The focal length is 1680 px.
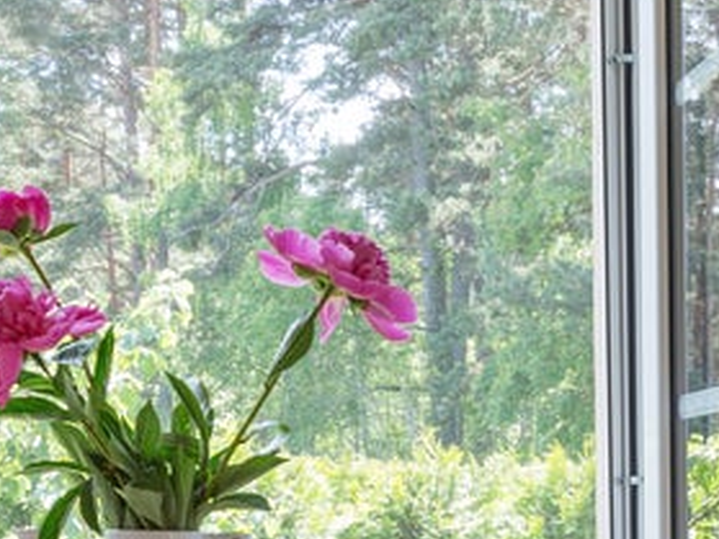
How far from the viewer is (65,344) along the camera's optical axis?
136 centimetres

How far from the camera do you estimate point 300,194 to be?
162 centimetres

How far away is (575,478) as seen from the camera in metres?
1.75

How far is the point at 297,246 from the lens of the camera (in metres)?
1.39

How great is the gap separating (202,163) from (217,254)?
0.09 m

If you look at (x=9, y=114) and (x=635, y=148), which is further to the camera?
(x=635, y=148)

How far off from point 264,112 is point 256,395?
0.89 ft

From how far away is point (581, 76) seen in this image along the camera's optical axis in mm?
1786

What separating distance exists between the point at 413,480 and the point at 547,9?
20.2 inches

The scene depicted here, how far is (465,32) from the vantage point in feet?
5.63

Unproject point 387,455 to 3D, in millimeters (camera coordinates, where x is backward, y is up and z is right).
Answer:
(-1633, -180, 27)

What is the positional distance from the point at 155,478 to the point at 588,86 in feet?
2.30

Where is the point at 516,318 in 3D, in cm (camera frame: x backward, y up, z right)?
(-172, -5, 16)

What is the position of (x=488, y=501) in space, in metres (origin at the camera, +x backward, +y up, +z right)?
(-1.69, -0.23, 0.13)

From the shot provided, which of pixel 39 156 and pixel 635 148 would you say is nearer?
pixel 39 156

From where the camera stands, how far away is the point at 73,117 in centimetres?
151

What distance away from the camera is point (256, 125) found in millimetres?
1603

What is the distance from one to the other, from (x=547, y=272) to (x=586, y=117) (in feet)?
0.57

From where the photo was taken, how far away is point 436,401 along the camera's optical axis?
1.66 metres

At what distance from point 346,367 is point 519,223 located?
0.82 feet
